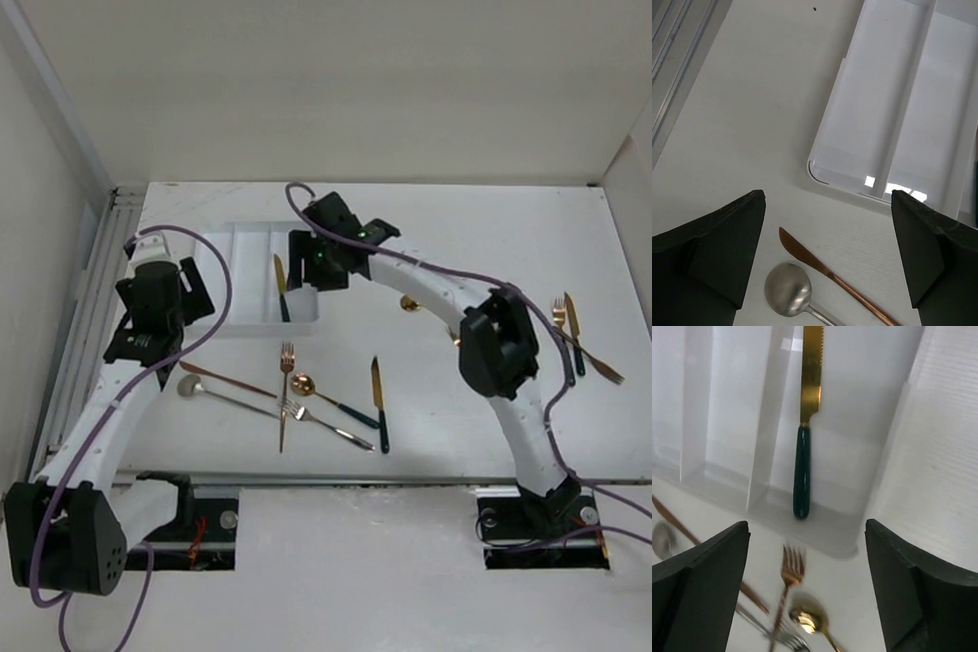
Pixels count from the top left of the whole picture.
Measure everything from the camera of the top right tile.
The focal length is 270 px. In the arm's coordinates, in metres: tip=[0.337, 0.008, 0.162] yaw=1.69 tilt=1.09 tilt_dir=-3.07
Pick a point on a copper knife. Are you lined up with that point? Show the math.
Copper knife: at (821, 268)
Going straight down, the gripper lands at: (819, 207)
Error right in the picture ≈ 0.004 m
Error up in the picture ≈ -0.065 m
Picture right, in the arm's axes = (cos(yaw), sin(yaw)) = (cos(1.69), sin(1.69)) = (-0.119, 0.993)
Picture up, in the arm's axes = (-sin(yaw), cos(yaw)) = (-0.993, -0.119)
Move = error right * picture right + error up * picture up = 0.004 * (-0.119, 0.993) + (-0.065) * (-0.993, -0.119) = (0.064, 0.012) m
Target = tip + move = (0.337, 0.008) + (0.064, 0.012) = (0.401, 0.020) m
Length of the move = sqrt(0.064^2 + 0.012^2) = 0.065 m
Lined up (within 0.02 m)? 0.065 >= 0.02, so no
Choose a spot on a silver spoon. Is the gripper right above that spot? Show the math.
Silver spoon: at (788, 293)
Going straight down, the gripper lands at: (819, 207)
Error right in the picture ≈ -0.032 m
Error up in the picture ≈ -0.088 m
Picture right, in the arm's axes = (cos(yaw), sin(yaw)) = (cos(1.69), sin(1.69)) = (-0.119, 0.993)
Picture up, in the arm's axes = (-sin(yaw), cos(yaw)) = (-0.993, -0.119)
Move = error right * picture right + error up * picture up = -0.032 * (-0.119, 0.993) + (-0.088) * (-0.993, -0.119) = (0.091, -0.021) m
Target = tip + move = (0.337, 0.008) + (0.091, -0.021) = (0.428, -0.013) m
Length of the move = sqrt(0.091^2 + (-0.021)^2) = 0.093 m
Lined up (within 0.02 m)? 0.093 >= 0.02, so no
